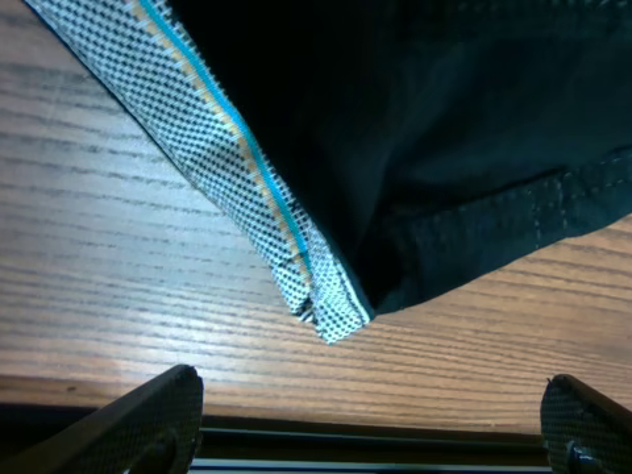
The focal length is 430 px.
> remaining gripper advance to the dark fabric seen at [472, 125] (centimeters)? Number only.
4.6
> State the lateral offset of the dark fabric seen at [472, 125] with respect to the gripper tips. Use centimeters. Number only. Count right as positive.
2.7
